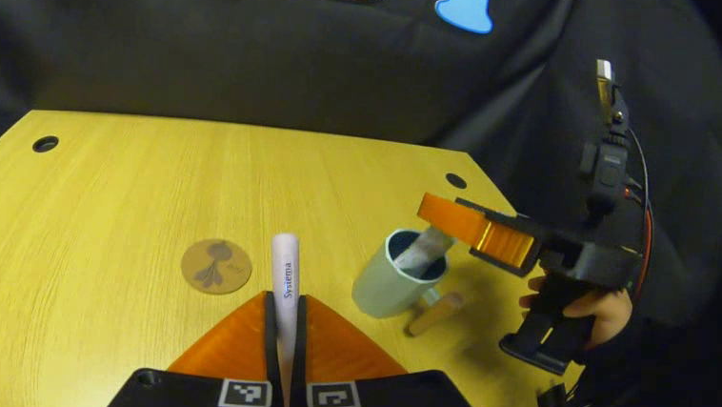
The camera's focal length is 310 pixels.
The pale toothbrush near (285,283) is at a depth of 13.5 cm.
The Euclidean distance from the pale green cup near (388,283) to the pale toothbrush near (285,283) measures 18.4 cm.
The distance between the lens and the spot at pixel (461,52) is 59.1 cm.
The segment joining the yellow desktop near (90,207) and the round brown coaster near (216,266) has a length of 20.8 cm.
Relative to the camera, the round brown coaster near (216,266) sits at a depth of 32.8 cm.
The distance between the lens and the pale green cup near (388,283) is 30.1 cm.
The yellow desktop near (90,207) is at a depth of 29.9 cm.
